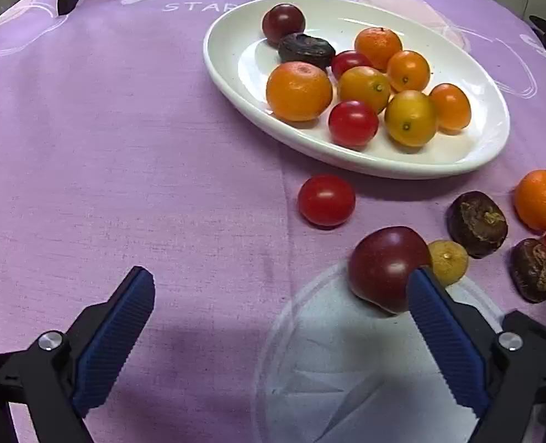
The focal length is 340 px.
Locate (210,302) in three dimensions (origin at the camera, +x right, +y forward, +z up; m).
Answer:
(-0.030, 0.159, -0.039)

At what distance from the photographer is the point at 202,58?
26.3cm

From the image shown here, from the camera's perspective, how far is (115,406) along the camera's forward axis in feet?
0.411

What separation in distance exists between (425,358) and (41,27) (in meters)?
0.481

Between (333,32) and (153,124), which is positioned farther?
(333,32)

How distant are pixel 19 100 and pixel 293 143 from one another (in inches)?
9.39

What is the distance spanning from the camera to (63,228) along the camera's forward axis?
0.552 feet

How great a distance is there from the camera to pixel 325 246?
181 millimetres

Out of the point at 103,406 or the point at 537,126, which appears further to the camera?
the point at 537,126

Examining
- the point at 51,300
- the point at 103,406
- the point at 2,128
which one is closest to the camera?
the point at 103,406

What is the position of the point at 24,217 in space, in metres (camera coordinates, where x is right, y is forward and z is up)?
(-0.151, 0.167, -0.003)

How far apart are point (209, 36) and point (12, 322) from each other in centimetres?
23.4

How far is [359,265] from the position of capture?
0.151 m

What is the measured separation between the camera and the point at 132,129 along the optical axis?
0.698 ft

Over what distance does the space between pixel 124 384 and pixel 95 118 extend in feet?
0.594

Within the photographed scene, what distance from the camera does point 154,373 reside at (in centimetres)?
13.7

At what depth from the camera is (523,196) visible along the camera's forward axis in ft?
0.644

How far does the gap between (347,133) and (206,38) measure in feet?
0.427

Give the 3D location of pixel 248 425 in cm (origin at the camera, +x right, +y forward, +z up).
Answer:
(-1.1, 12.9, -9.0)

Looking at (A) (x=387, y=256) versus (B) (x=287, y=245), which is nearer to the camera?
(A) (x=387, y=256)

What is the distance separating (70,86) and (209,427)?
0.871 ft

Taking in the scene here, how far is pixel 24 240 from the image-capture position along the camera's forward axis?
159 millimetres

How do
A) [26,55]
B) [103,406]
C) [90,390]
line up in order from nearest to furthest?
[90,390], [103,406], [26,55]
